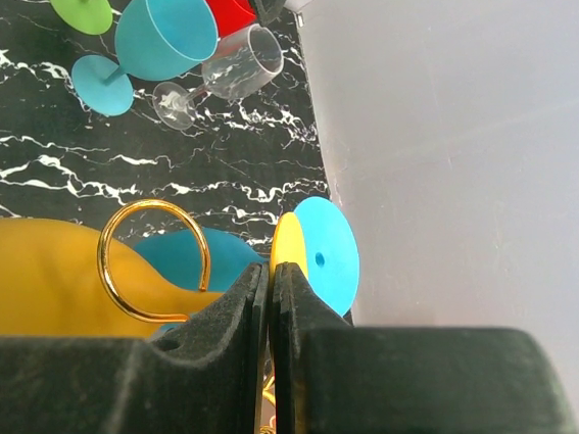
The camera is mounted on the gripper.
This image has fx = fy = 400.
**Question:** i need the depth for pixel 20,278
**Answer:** Measured from the camera, pixel 20,278 is 16.2cm away.

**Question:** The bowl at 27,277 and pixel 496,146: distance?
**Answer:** The distance separating the bowl at 27,277 and pixel 496,146 is roughly 67.9cm.

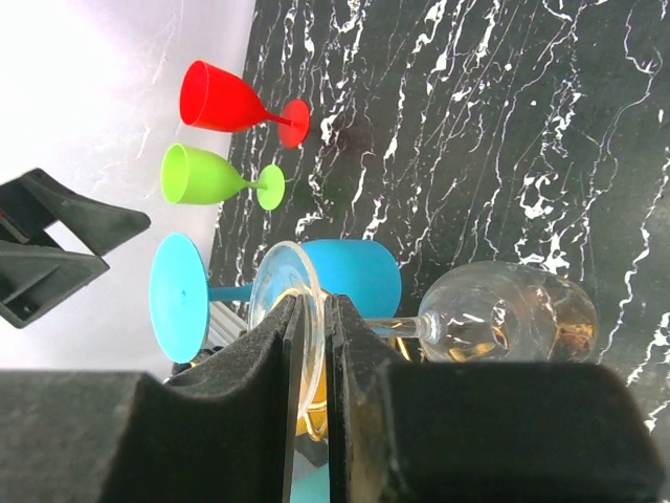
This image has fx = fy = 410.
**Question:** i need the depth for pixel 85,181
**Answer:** Measured from the camera, pixel 85,181 is 67.1cm away.

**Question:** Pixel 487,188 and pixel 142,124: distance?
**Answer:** The distance separating pixel 487,188 and pixel 142,124 is roughly 57.9cm.

